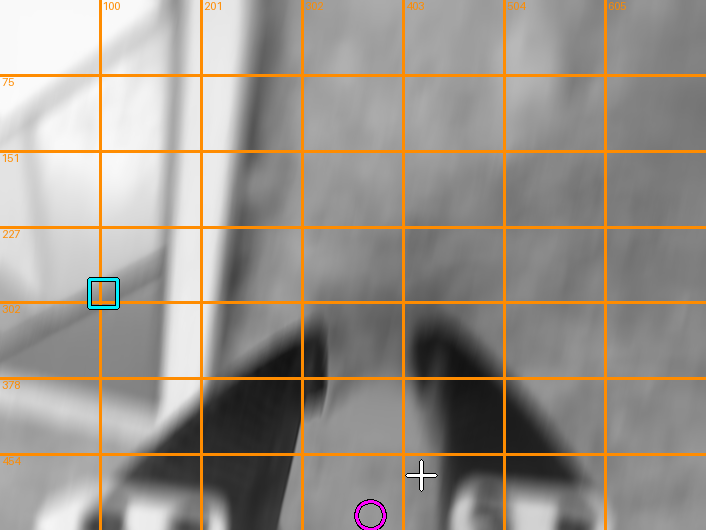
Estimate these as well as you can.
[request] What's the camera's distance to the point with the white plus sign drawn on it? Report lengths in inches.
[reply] I'd estimate 5.8 inches.
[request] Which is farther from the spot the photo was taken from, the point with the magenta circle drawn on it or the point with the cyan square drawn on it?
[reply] The point with the magenta circle drawn on it is further.
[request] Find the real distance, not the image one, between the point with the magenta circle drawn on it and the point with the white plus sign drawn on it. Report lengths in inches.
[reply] It comes to 1.0 inches.
